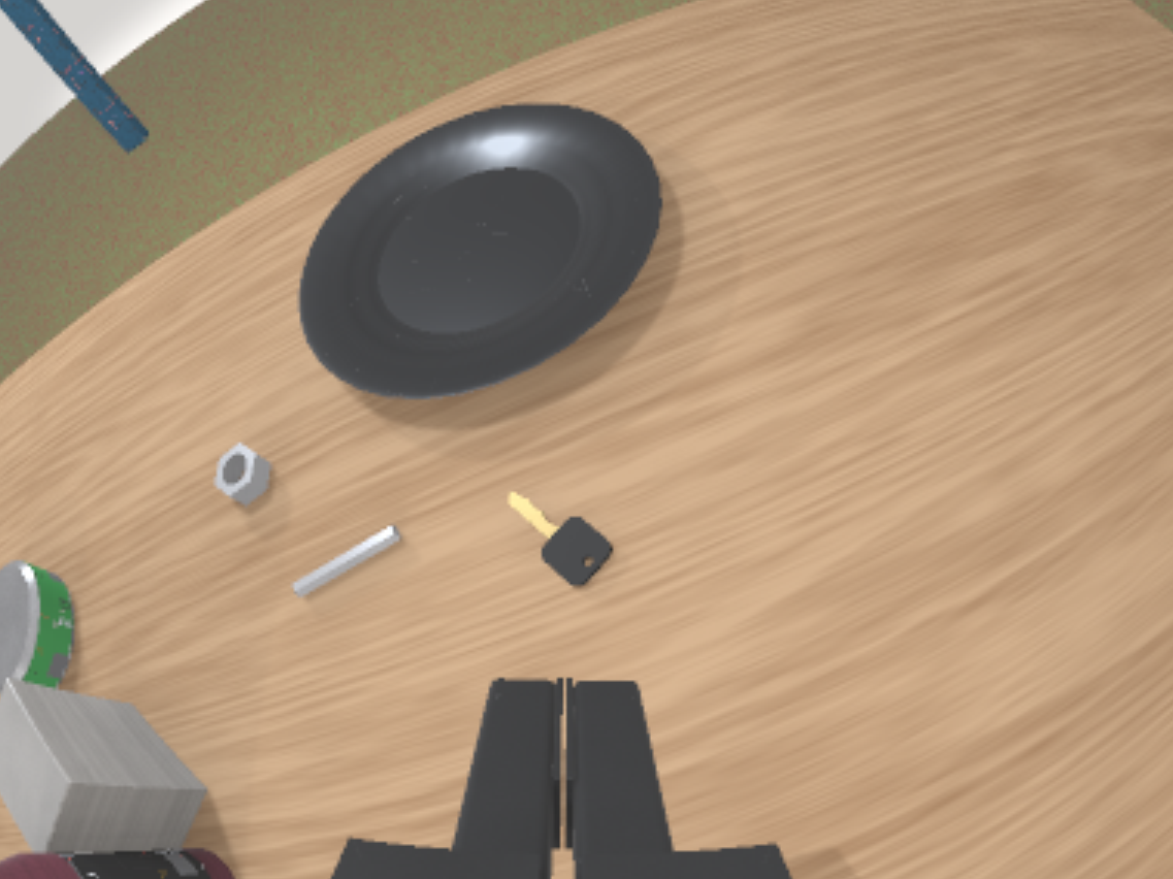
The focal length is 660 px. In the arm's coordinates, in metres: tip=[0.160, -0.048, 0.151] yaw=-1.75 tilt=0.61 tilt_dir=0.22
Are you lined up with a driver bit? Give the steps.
Driver bit: at (348, 561)
Going straight down, the gripper lands at: (644, 716)
Gap right in the image: about -0.125 m
Gap up in the image: about 0.062 m
Image right, in the arm's axes = (cos(yaw), sin(yaw)) = (cos(-1.75), sin(-1.75)) = (-0.178, -0.984)
Image up, in the arm's axes = (-sin(yaw), cos(yaw)) = (0.984, -0.178)
Move = gap right * image right + gap up * image up = -0.125 * (-0.178, -0.984) + 0.062 * (0.984, -0.178) = (0.083, 0.112) m
Goal = tip + move = (0.160, -0.048) + (0.083, 0.112) = (0.243, 0.064) m
Length of the move = sqrt(0.083^2 + 0.112^2) = 0.139 m
Lined up (within 0.02 m)? 0.139 >= 0.02, so no
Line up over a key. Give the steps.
Key: at (567, 543)
Going straight down, the gripper lands at: (644, 716)
Gap right in the image: about -0.027 m
Gap up in the image: about 0.066 m
Image right, in the arm's axes = (cos(yaw), sin(yaw)) = (cos(-1.75), sin(-1.75)) = (-0.178, -0.984)
Image up, in the arm's axes = (-sin(yaw), cos(yaw)) = (0.984, -0.178)
Move = gap right * image right + gap up * image up = -0.027 * (-0.178, -0.984) + 0.066 * (0.984, -0.178) = (0.070, 0.015) m
Goal = tip + move = (0.160, -0.048) + (0.070, 0.015) = (0.230, -0.033) m
Length of the move = sqrt(0.070^2 + 0.015^2) = 0.072 m
Lined up to begin with (within 0.02 m)? 0.072 >= 0.02, so no
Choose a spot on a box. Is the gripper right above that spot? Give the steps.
Box: at (88, 772)
Going straight down, the gripper lands at: (644, 716)
Gap right in the image: about -0.209 m
Gap up in the image: about -0.047 m
Image right, in the arm's axes = (cos(yaw), sin(yaw)) = (cos(-1.75), sin(-1.75)) = (-0.178, -0.984)
Image up, in the arm's axes = (-sin(yaw), cos(yaw)) = (0.984, -0.178)
Move = gap right * image right + gap up * image up = -0.209 * (-0.178, -0.984) + (-0.047) * (0.984, -0.178) = (-0.009, 0.214) m
Goal = tip + move = (0.160, -0.048) + (-0.009, 0.214) = (0.151, 0.166) m
Length of the move = sqrt((-0.009)^2 + 0.214^2) = 0.214 m
Lined up (within 0.02 m)? 0.214 >= 0.02, so no
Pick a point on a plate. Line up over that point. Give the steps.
Plate: at (478, 249)
Going straight down, the gripper lands at: (644, 716)
Gap right in the image: about -0.078 m
Gap up in the image: about 0.226 m
Image right, in the arm's axes = (cos(yaw), sin(yaw)) = (cos(-1.75), sin(-1.75)) = (-0.178, -0.984)
Image up, in the arm's axes = (-sin(yaw), cos(yaw)) = (0.984, -0.178)
Move = gap right * image right + gap up * image up = -0.078 * (-0.178, -0.984) + 0.226 * (0.984, -0.178) = (0.236, 0.037) m
Goal = tip + move = (0.160, -0.048) + (0.236, 0.037) = (0.396, -0.011) m
Length of the move = sqrt(0.236^2 + 0.037^2) = 0.239 m
Lined up to begin with (within 0.02 m)? 0.239 >= 0.02, so no
